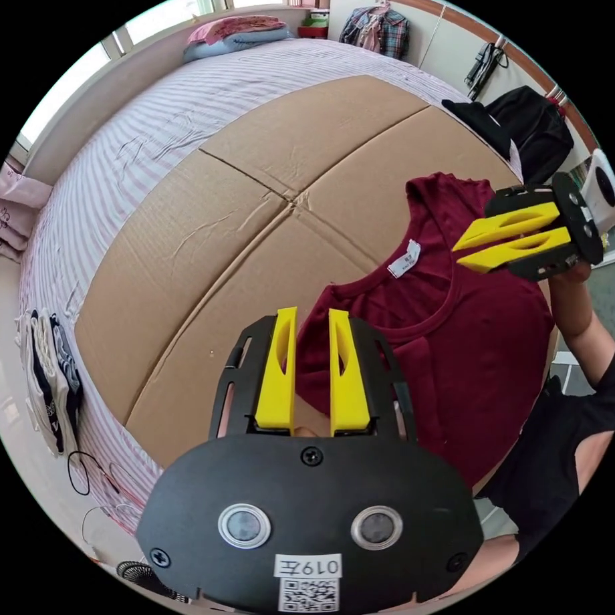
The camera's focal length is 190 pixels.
### Find the distance between the surface at (195, 202) and the camera.
approx. 14.3 inches

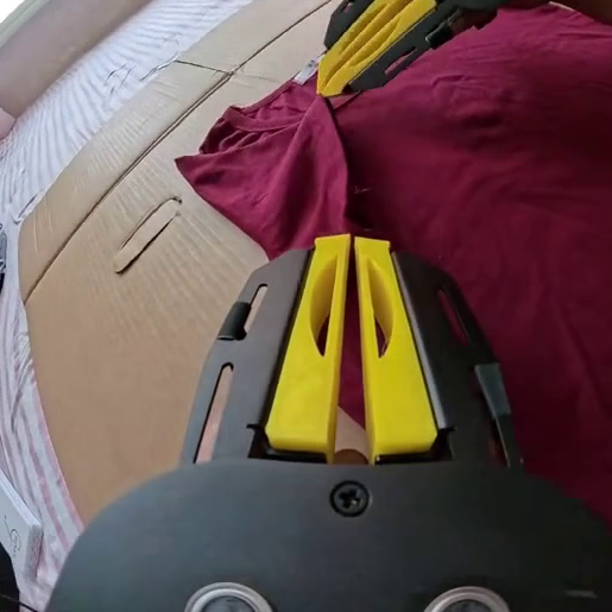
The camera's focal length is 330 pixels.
### Find the distance between the surface at (102, 187) and the camera.
approx. 26.5 inches

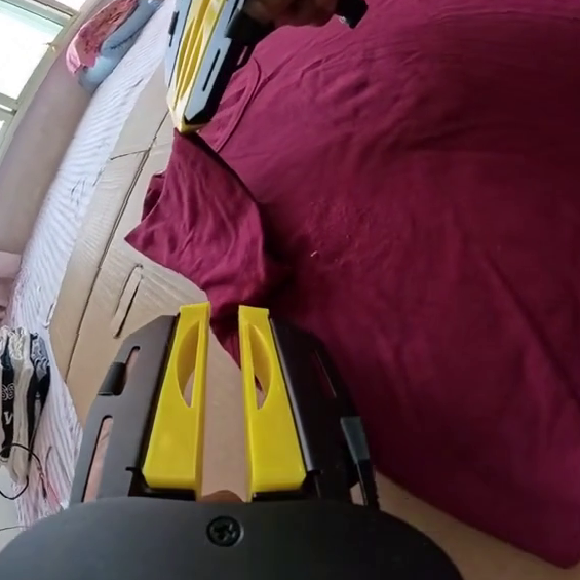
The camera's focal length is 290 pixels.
### Find the distance between the surface at (41, 362) and the camera.
approx. 33.2 inches

